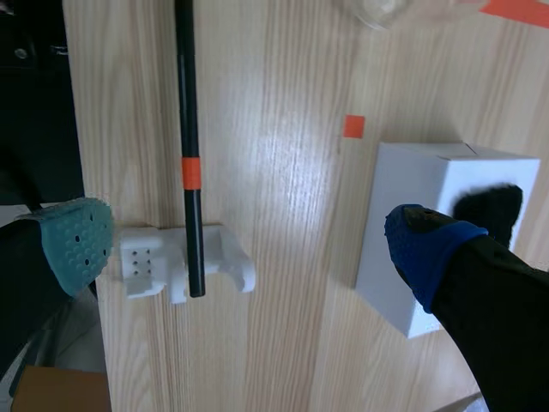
Query: From where this photo was taken, how far away is point (x=280, y=293) in m? Answer in a sentence.
Result: From the lens, point (x=280, y=293) is about 0.317 m away.
Query: So how far away from us is point (x=338, y=233) in this picture in m? Answer in a sentence.
Result: Point (x=338, y=233) lies at roughly 0.320 m from the camera.
Query: Distance of point (x=338, y=233) relative to point (x=425, y=154) in m? Answer in a sentence.
Result: The distance separating point (x=425, y=154) and point (x=338, y=233) is roughly 0.109 m.
Query: Is point (x=533, y=93) more distant from the camera than 0.76 m? Yes or no?
Result: No.
Query: Tell me the distance from the viewpoint to point (x=322, y=13). (in m) Answer in a sentence.
Result: The camera depth at point (x=322, y=13) is 0.243 m.
Query: How far back from the lens is point (x=212, y=144) in m? Answer in a sentence.
Result: Seen from the camera, point (x=212, y=144) lies at a depth of 0.246 m.
Query: I need to know if point (x=123, y=278) is closer than 0.11 m to the camera. Yes or no?
Result: No.
Query: How far apart are point (x=533, y=93) and point (x=123, y=278) in real space, point to point in m? Answer in a sentence.
Result: The distance from point (x=533, y=93) to point (x=123, y=278) is 0.443 m.
